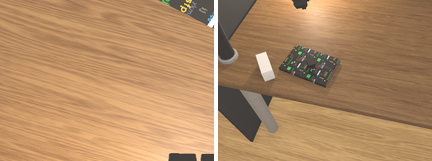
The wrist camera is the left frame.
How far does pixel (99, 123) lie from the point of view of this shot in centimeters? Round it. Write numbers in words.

Forty-eight centimetres

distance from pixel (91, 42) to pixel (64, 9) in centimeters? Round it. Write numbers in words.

Five centimetres

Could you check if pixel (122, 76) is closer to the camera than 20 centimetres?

No

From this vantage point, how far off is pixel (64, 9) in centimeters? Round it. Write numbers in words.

Forty-one centimetres

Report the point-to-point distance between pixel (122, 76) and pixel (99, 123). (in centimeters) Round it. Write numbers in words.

Eight centimetres

